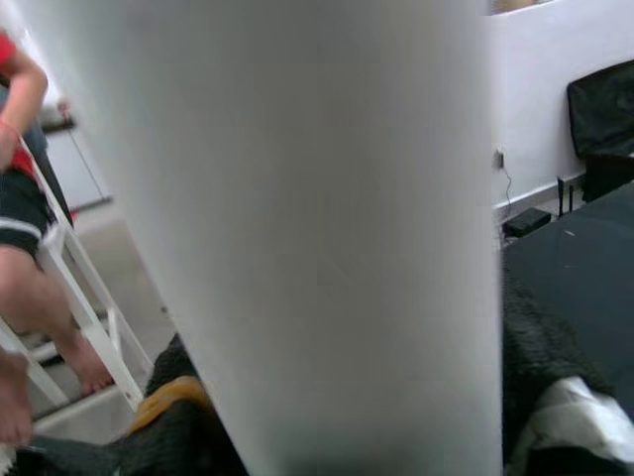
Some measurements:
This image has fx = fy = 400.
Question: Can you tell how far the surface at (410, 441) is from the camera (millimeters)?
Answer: 61 millimeters

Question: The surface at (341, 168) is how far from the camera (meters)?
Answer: 0.043 meters

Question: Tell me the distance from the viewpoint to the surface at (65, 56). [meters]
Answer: 0.042 meters

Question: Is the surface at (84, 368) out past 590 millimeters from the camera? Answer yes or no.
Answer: yes

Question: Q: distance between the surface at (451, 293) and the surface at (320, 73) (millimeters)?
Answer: 32 millimeters

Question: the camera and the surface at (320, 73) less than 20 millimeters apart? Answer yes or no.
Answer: no

